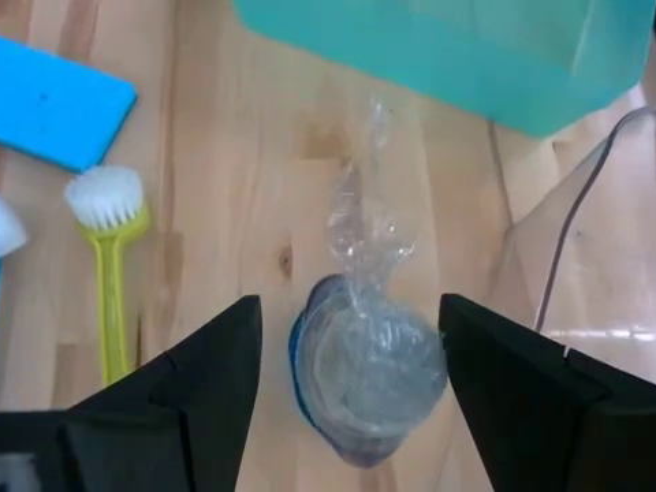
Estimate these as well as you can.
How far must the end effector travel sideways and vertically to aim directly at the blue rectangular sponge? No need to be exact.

left: 19 centimeters and up: 5 centimeters

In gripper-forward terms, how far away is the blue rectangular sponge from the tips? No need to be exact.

19 centimeters

